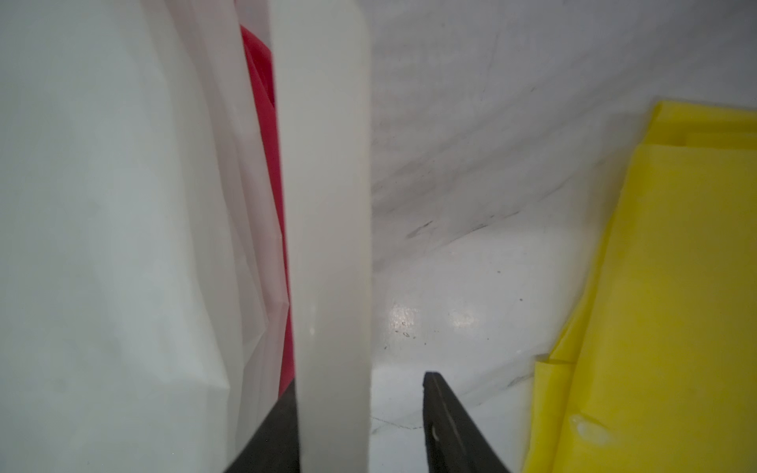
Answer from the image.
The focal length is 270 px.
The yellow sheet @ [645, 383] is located 14.2 cm from the end effector's fingertips.
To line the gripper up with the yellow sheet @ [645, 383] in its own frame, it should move 13.6 cm to the right and 3.1 cm down.
